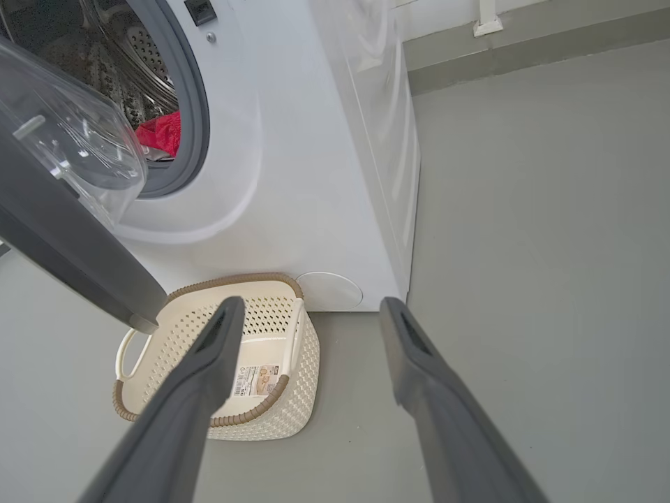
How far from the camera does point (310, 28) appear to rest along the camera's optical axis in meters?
0.254

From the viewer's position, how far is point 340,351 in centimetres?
53.2

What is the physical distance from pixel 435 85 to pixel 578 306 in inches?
28.51

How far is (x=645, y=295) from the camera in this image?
44.9 cm

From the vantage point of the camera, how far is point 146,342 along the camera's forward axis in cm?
50.7

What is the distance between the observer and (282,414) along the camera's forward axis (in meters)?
0.387

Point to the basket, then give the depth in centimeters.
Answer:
(287, 412), 39.7 centimeters

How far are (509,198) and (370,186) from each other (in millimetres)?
376

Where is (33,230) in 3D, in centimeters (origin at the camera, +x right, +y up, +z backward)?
(-16.0, 1.1, -16.3)

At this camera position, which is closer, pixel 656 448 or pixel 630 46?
pixel 656 448

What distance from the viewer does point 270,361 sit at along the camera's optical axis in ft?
1.818

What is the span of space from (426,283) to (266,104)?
0.382 metres

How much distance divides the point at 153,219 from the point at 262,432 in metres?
0.340

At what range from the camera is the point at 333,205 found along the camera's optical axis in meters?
0.384

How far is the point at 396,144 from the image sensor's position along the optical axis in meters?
0.504

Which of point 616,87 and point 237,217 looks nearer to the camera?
point 237,217

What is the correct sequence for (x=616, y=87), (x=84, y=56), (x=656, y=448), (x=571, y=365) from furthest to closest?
(x=616, y=87) → (x=84, y=56) → (x=571, y=365) → (x=656, y=448)

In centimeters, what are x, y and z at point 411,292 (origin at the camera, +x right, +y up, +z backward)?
(12.2, -6.7, -56.4)
